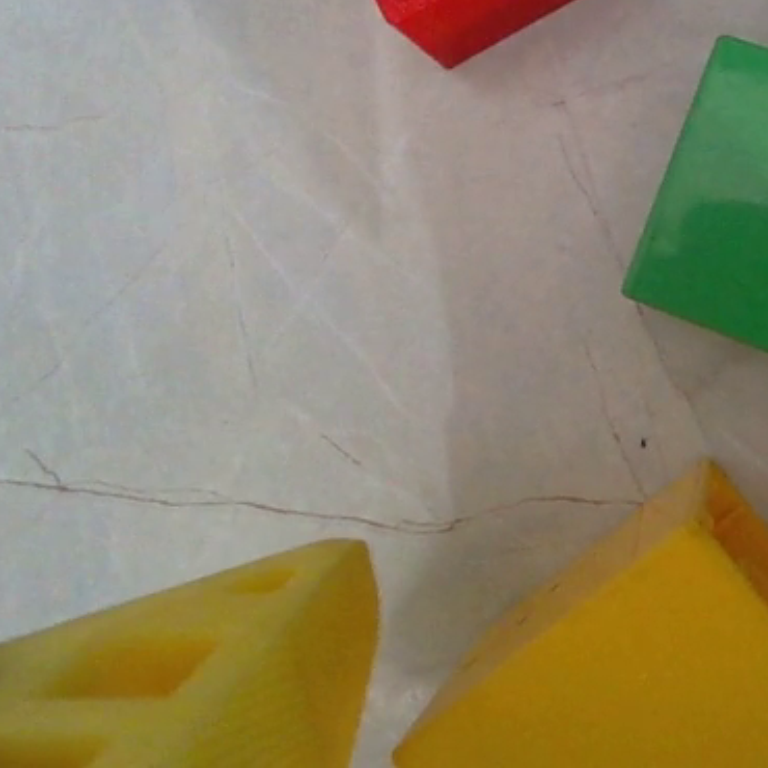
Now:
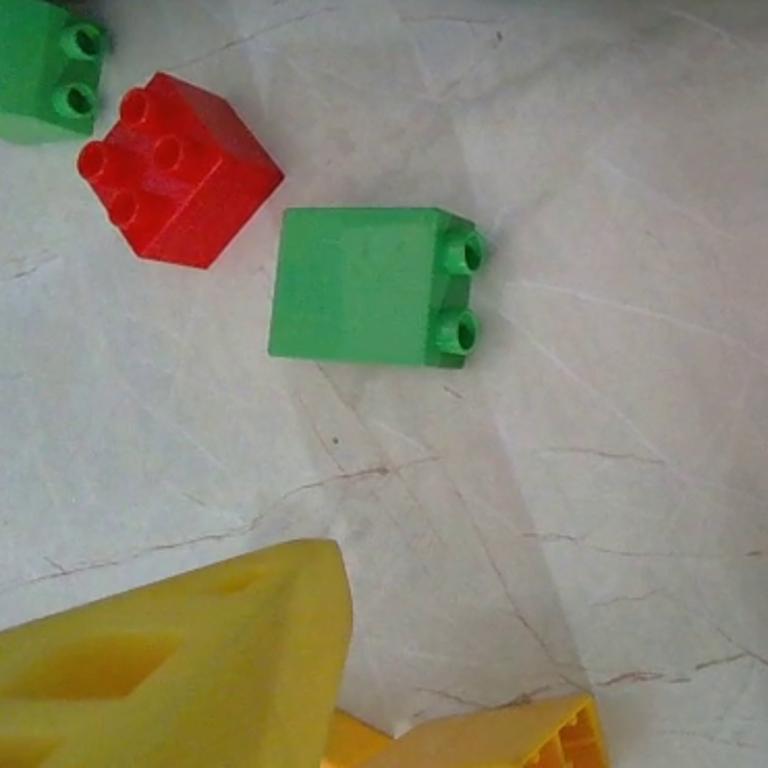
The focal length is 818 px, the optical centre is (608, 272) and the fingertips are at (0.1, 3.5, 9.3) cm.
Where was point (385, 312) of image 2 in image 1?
out of view
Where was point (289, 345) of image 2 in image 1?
[671, 291]
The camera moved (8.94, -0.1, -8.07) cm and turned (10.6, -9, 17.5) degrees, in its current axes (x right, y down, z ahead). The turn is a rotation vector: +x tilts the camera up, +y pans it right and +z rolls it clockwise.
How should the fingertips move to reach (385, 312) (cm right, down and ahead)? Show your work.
In image 1: out of view, so can't triangulate
Estimated depth ≈ 16.1 cm
Right of the camera = (x - centre x) × depth / focal length = (385 - 608) × 16.1 / 818 = -4.4 cm
Down from the camera = (y - centre y) × depth / focal length = (312 - 272) × 16.1 / 818 = 0.8 cm
From the fingertips = (right, down, depth) - fingertips = (-4.4, 0.8, 16.1) - (0.1, 3.5, 9.3) = (-4.5, -2.7, 6.8) cm
Between the fingers? no
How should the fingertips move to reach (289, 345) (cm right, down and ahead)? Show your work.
In image 1: (671, 291)
Lens distortion: small
With the camera's turn undone = (671, 291) rotated by (-10.6, 9, -17.5) degrees = (830, 404)
Disparity in x = 830 - 289 = 541 px
Pixels from centre = 830 - 608 = 222 px
Depth = (focal length × move right - pixels from centre × move ahead) / disparity = (818 × 8.94 - 222 × (-8.07)) / 541 = (7312.92 - (-1791.54)) / 541 = 9104.46 / 541 = 16.8 cm
Right of the camera = (x - centre x) × depth / focal length = (289 - 608) × 16.8 / 818 = -6.6 cm
Down from the camera = (y - centre y) × depth / focal length = (345 - 272) × 16.8 / 818 = 1.5 cm
From the fingertips = (right, down, depth) - fingertips = (-6.6, 1.5, 16.8) - (0.1, 3.5, 9.3) = (-6.7, -2.0, 7.5) cm
Between the fingers? no
